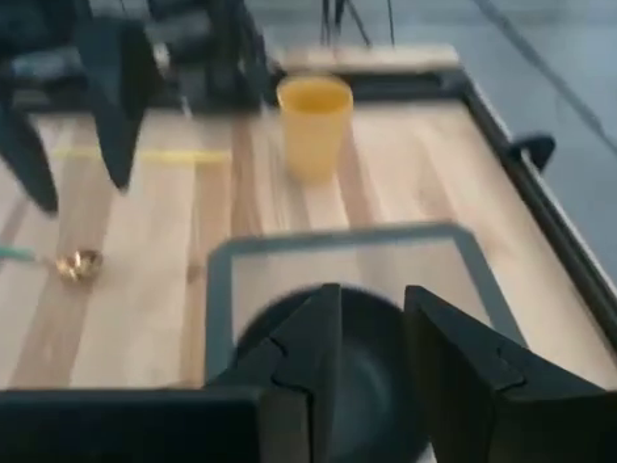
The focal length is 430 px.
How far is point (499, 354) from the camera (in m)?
0.068
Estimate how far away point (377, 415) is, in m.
0.311
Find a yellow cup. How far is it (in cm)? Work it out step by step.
Location: (315, 96)
Edge pixels: (315, 76), (315, 182)
Apparent span = 182 − 76 = 106 px
Actual span ≈ 12.1 cm
Distance = focal length × actual span ÷ apparent span = 430 × 12.1 ÷ 106 = 49.1 cm
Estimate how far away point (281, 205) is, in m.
0.489
